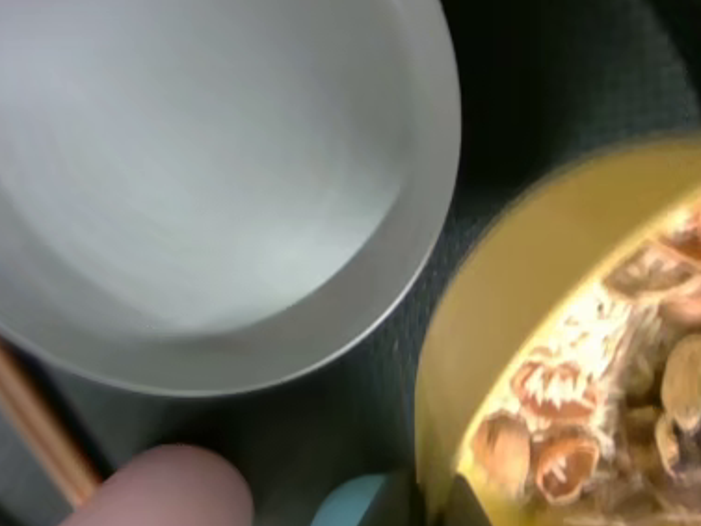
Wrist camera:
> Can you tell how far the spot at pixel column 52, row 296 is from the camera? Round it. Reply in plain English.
23 cm.
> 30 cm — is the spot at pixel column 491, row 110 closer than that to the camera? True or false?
True.
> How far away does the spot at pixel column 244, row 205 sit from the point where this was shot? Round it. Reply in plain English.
Somewhere near 22 cm.
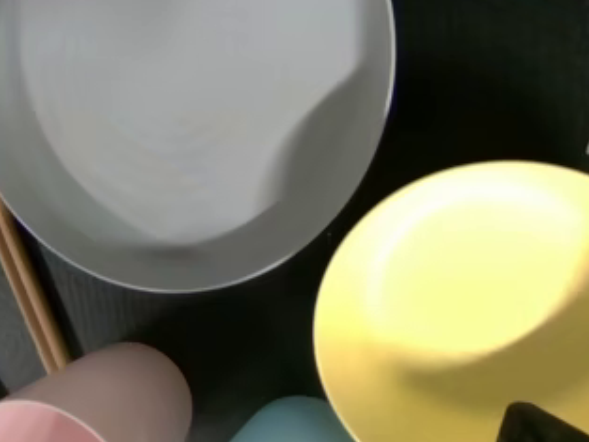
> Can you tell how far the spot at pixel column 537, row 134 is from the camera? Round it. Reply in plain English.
24 cm.
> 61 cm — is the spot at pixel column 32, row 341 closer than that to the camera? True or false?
True.
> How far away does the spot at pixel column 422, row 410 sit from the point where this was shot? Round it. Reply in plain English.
Somewhere near 25 cm.
